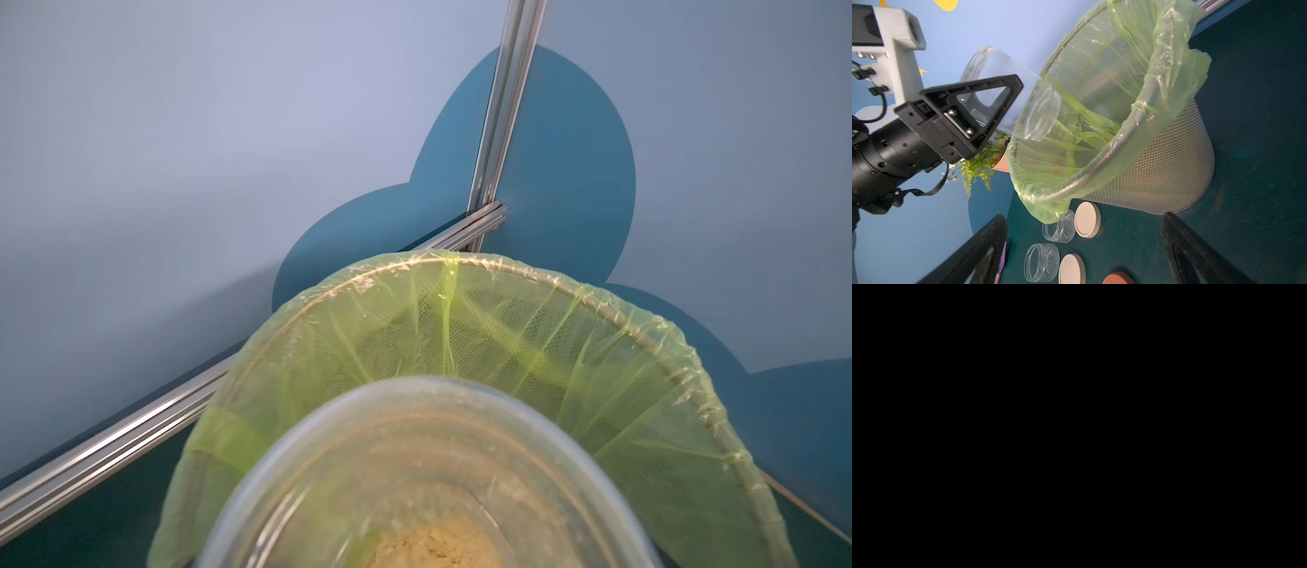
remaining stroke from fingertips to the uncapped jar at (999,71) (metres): 0.119
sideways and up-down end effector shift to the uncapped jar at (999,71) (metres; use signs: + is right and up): (-0.088, 0.067)
